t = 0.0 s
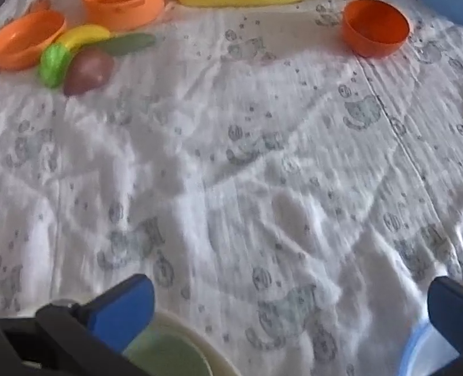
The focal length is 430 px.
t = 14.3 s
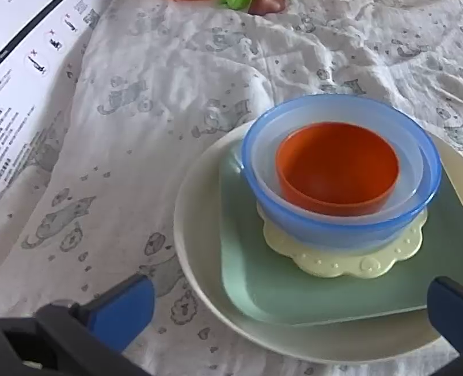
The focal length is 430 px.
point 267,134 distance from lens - 238 mm.
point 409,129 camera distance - 230 mm.
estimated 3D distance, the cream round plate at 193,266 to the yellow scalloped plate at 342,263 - 78 mm.
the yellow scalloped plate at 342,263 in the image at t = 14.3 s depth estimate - 214 mm.
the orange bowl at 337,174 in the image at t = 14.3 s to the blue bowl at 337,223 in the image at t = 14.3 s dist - 52 mm.
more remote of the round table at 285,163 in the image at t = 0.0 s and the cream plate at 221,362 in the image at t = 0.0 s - The round table.
